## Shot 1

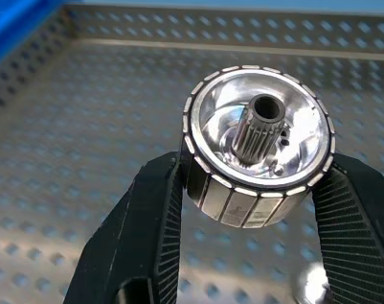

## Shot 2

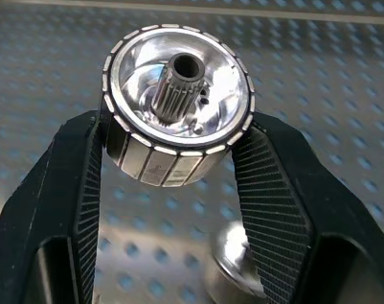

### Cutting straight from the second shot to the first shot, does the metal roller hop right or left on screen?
right

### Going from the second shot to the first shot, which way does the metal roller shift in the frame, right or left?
right

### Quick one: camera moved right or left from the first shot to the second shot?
right

